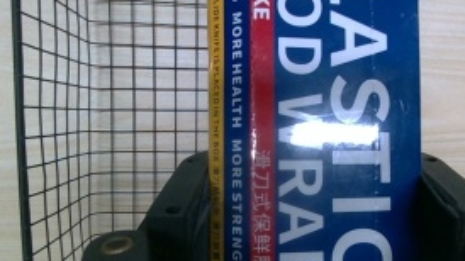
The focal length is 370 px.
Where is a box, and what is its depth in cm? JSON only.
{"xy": [314, 151], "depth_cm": 6.9}
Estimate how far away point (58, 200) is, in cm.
20.4
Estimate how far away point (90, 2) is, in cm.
21.5
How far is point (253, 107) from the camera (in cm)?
6.8
